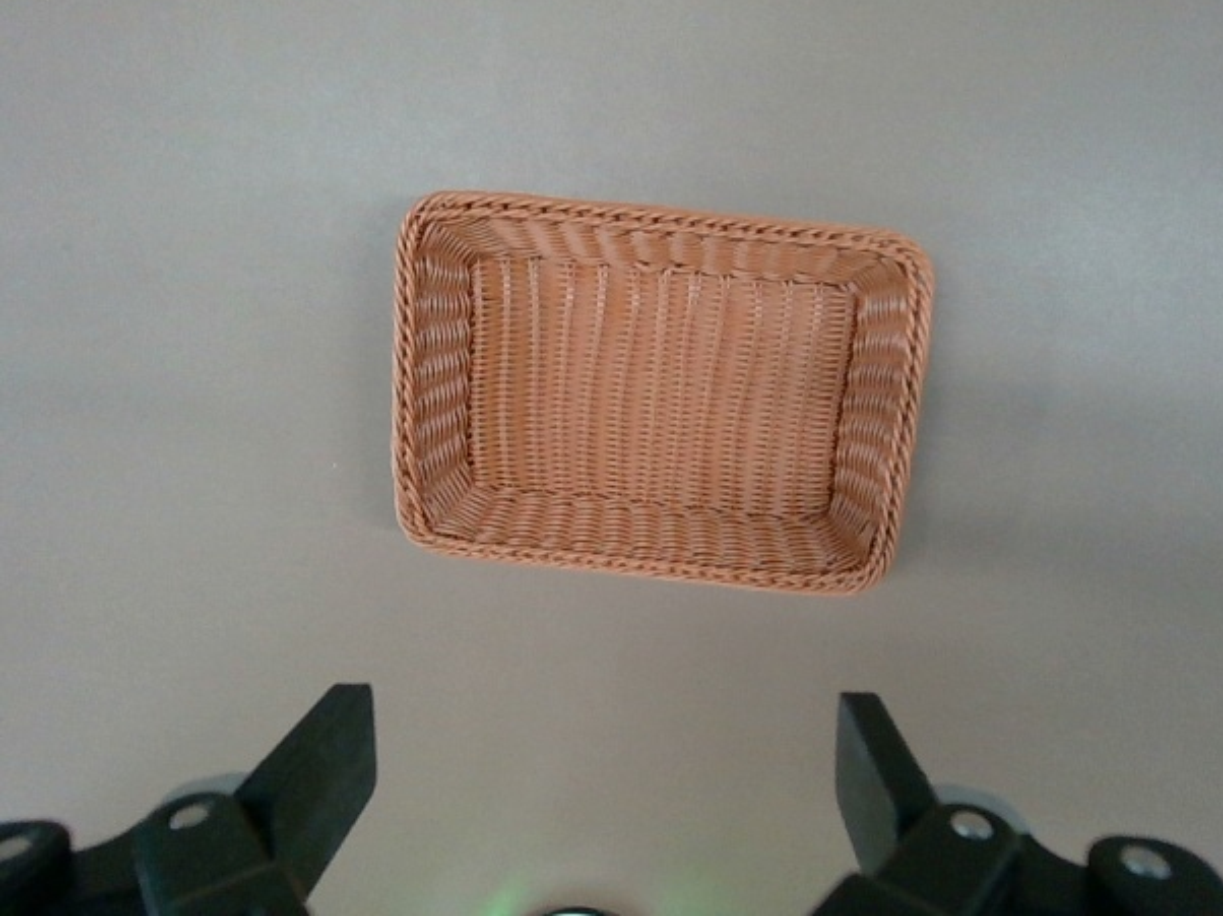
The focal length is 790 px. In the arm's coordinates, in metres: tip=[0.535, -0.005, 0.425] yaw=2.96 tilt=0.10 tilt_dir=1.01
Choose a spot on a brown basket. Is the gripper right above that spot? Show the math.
Brown basket: at (651, 224)
Spot straight below the gripper: (664, 416)
Error right in the image ≈ -0.005 m
Error up in the image ≈ 0.133 m
Image right, in the arm's axes = (cos(yaw), sin(yaw)) = (cos(2.96), sin(2.96)) = (-0.984, 0.181)
Image up, in the arm's axes = (-sin(yaw), cos(yaw)) = (-0.181, -0.984)
Move = error right × image right + error up × image up = -0.005 × (-0.984, 0.181) + 0.133 × (-0.181, -0.984) = (-0.019, -0.132) m
Goal = tip + move = (0.535, -0.005) + (-0.019, -0.132) = (0.516, -0.137) m
Distance to move = √((-0.019)² + (-0.132)²) = 0.133 m
Lined up (within 0.02 m)? 0.133 ≥ 0.02, so no
